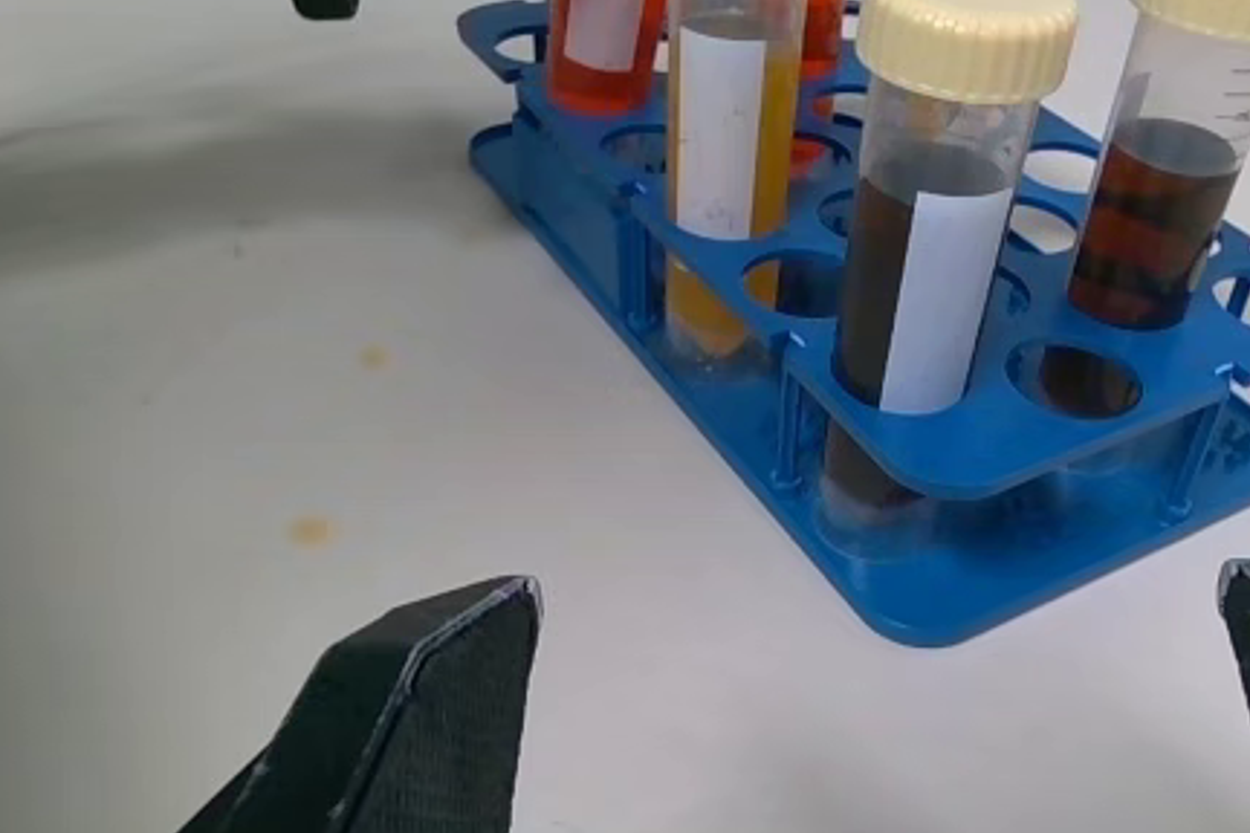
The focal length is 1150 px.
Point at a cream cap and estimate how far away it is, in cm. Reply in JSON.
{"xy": [959, 24], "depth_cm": 17.9}
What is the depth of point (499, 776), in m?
0.090
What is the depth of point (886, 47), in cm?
18.3
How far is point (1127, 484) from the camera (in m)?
0.269
